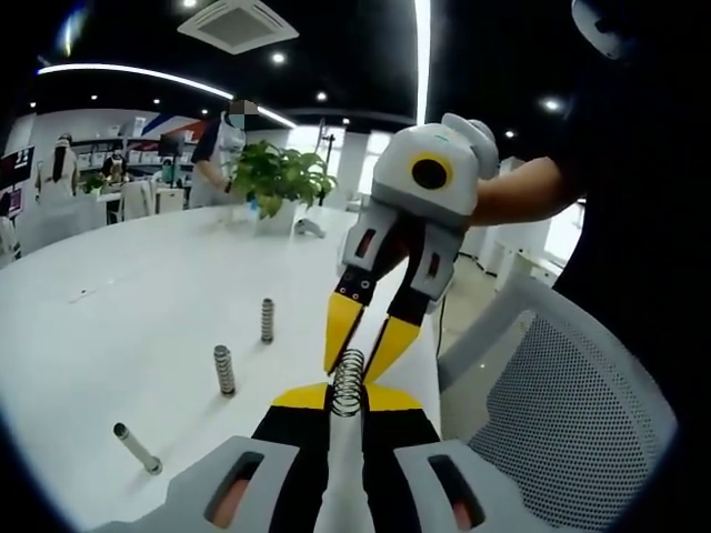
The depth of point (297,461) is 0.048 meters.
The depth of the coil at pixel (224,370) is 0.169 meters.
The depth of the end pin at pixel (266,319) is 0.259 meters.
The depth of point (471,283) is 3.502 meters.
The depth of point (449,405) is 0.259 meters.
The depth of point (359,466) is 0.142 meters.
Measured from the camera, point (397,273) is 0.611 meters away.
